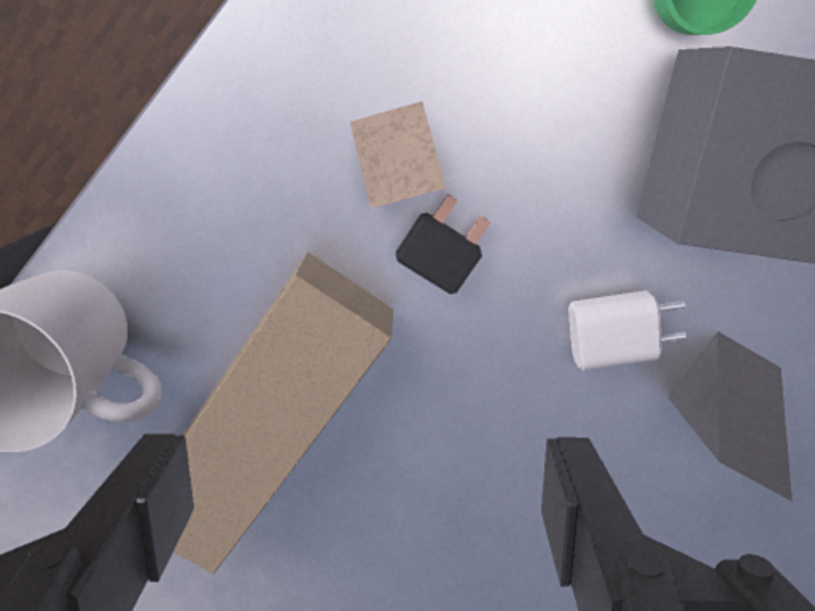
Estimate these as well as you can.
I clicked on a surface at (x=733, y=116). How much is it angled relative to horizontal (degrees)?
0
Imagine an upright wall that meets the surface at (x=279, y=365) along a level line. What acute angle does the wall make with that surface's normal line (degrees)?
0
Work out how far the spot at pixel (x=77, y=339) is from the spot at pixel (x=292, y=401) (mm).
112
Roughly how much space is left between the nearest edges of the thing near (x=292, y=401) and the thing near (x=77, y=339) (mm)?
21
